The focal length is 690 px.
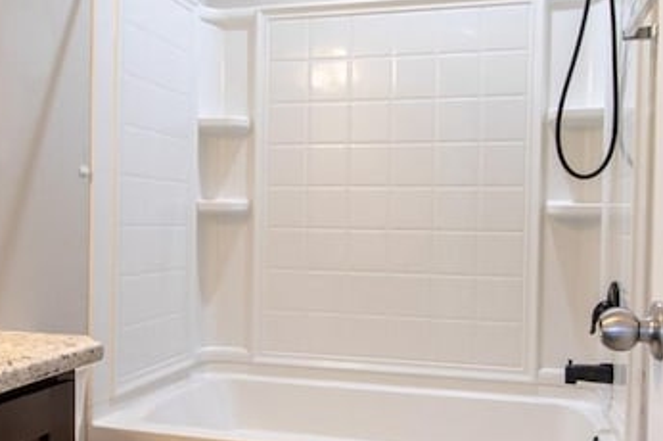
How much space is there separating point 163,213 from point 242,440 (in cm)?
94

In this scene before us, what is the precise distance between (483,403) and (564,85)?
1.16m

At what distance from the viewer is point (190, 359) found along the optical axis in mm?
2716

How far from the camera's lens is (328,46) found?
2766mm

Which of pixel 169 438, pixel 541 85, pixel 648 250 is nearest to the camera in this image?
pixel 648 250

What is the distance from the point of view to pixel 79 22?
1997mm

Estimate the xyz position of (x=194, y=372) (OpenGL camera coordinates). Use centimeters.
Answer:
(-55, -61, -274)

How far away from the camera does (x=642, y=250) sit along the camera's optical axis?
1703mm

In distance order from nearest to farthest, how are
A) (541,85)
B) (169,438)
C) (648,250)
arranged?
(648,250), (169,438), (541,85)

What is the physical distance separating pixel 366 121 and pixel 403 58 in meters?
0.28

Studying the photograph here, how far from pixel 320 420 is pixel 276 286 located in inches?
22.2

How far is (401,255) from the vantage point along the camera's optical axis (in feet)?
8.86

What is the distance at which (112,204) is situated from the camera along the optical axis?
2152mm

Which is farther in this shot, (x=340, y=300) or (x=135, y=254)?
(x=340, y=300)

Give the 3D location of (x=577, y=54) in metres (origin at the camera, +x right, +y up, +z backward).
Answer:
(0.84, 0.56, -2.39)

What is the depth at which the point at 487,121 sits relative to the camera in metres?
2.61

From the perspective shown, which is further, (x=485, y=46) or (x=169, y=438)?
(x=485, y=46)

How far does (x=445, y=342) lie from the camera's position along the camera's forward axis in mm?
2645

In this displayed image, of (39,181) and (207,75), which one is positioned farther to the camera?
(207,75)

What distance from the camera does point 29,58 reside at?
5.76 ft

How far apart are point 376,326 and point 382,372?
0.59 ft

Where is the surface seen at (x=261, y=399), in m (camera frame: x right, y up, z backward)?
(-0.28, -0.72, -2.72)

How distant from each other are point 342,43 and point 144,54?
79 centimetres
